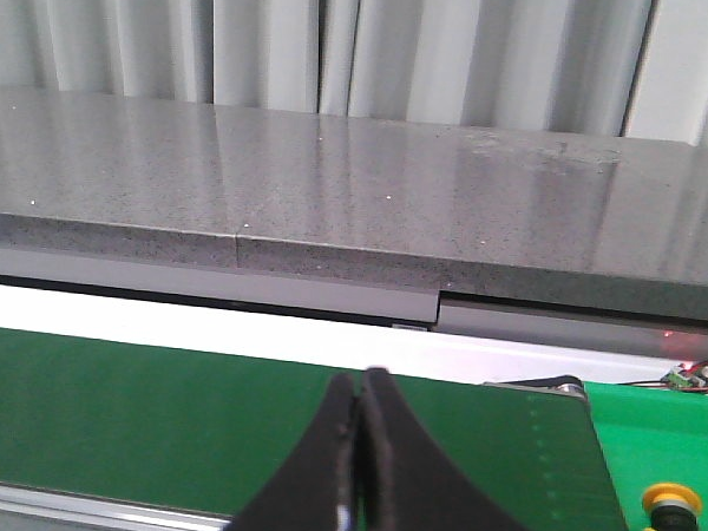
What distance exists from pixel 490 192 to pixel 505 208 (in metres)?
0.060

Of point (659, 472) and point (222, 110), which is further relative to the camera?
point (222, 110)

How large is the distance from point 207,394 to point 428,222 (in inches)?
13.44

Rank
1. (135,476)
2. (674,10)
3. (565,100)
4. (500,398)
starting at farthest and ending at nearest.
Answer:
(565,100)
(674,10)
(500,398)
(135,476)

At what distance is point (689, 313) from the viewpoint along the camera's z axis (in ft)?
1.851

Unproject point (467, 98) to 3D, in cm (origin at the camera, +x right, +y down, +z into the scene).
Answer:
(22.3, -32.7, 112.8)

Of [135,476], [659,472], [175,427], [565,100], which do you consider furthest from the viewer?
[565,100]

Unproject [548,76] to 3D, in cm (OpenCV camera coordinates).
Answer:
(36.6, -35.7, 108.7)

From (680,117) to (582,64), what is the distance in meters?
0.201

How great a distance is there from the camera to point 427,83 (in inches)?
44.82

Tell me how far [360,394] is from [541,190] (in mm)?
739

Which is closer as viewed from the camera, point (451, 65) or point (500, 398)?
point (500, 398)

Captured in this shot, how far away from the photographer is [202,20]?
1.140 meters

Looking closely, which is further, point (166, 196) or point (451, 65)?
point (451, 65)

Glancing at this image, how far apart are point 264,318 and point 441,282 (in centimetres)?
19.8

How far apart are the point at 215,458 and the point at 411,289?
0.307 m

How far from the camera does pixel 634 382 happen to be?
54.4 centimetres

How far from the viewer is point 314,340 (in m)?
0.602

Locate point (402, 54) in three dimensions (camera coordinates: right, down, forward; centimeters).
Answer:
(9.6, -41.4, 113.2)

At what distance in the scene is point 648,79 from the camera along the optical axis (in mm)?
1031

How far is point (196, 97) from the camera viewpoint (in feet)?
3.902

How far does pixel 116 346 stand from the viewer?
18.37 inches

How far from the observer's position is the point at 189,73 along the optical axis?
117.1 cm
